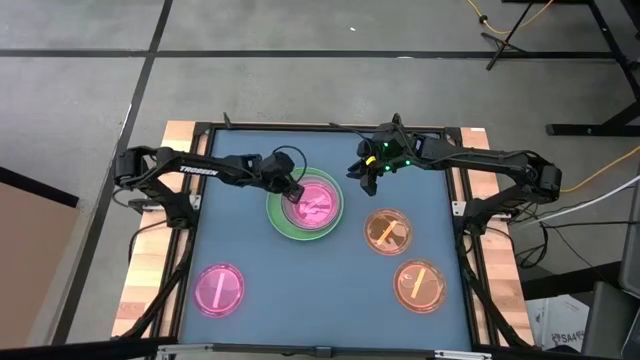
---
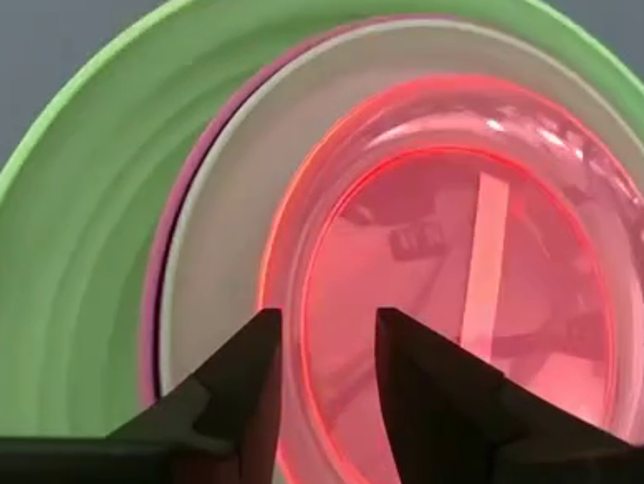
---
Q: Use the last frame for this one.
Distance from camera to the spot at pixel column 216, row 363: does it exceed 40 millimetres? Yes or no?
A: yes
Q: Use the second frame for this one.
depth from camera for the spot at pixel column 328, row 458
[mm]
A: Somewhere near 148 millimetres.
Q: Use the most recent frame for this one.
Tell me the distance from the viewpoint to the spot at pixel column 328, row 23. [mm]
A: Close to 156 millimetres.
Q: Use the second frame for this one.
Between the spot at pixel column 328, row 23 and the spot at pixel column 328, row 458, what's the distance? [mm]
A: My estimate is 123 millimetres.
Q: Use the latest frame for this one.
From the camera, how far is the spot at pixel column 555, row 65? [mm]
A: The depth is 183 millimetres.
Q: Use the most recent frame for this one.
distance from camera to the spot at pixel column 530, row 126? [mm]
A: That's 184 millimetres.
